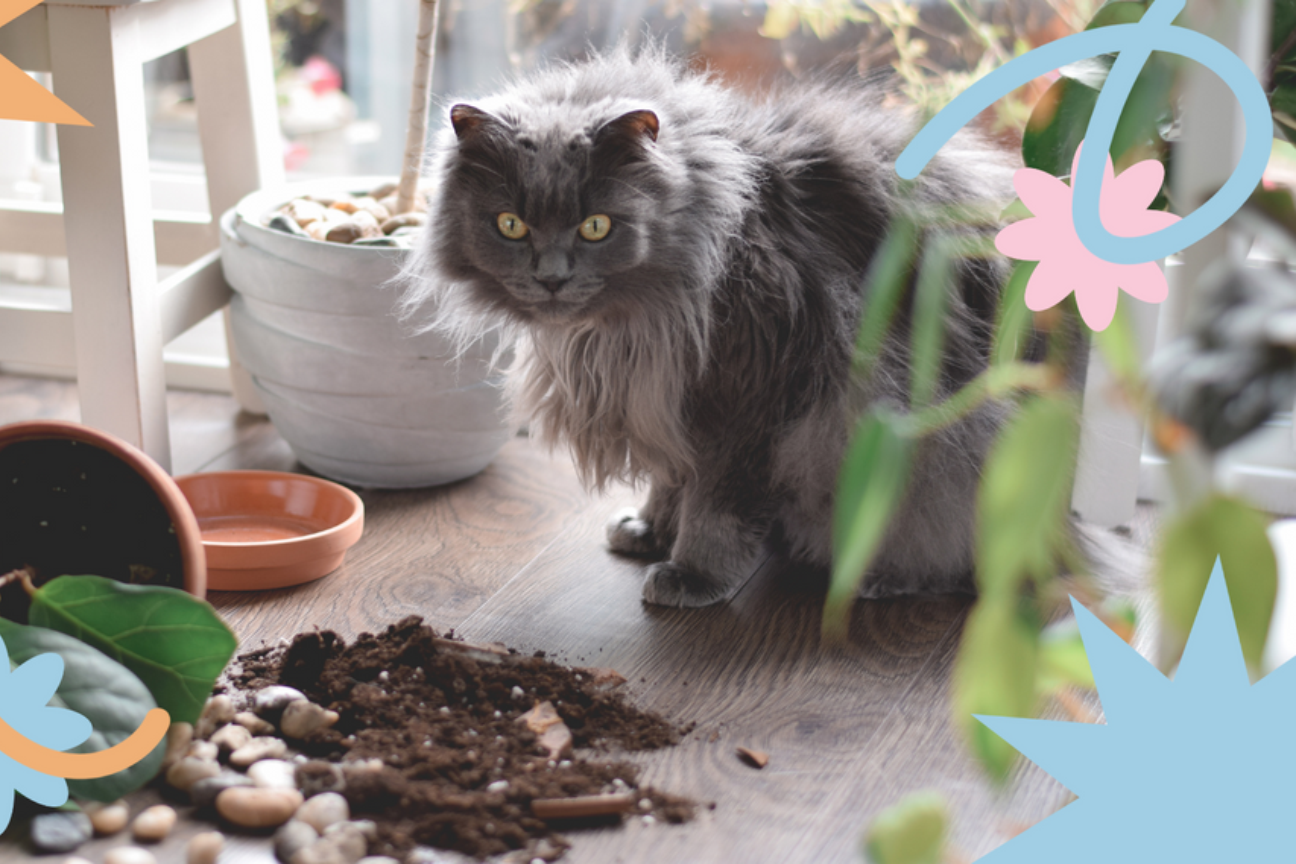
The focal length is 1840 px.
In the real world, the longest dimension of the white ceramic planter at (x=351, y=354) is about 0.32 metres.
